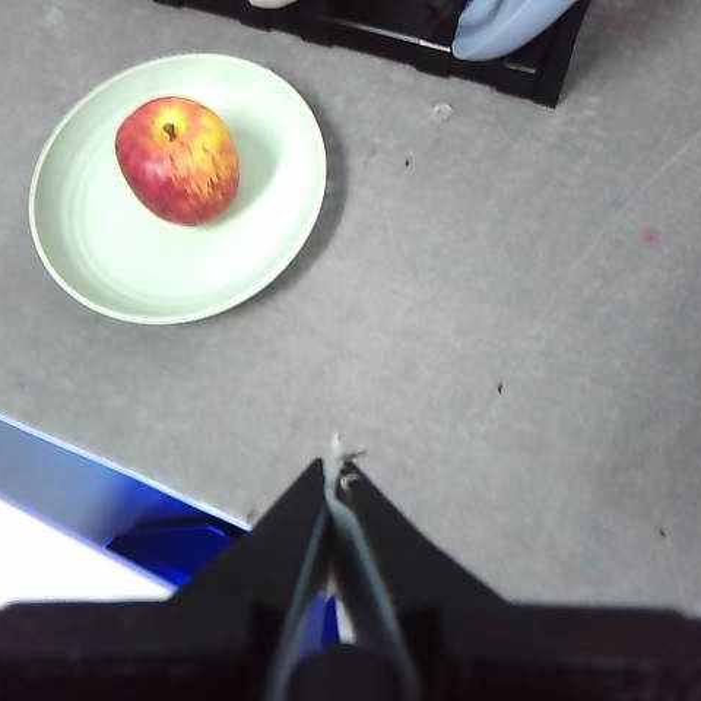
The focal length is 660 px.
Prompt: Across, is the plate bigger than 11 cm?
a. Yes
b. No
Response: a.

Prompt: Range to the apple?
a. 21.3 cm
b. 38.3 cm
c. 68.7 cm
d. 123.1 cm
Response: b.

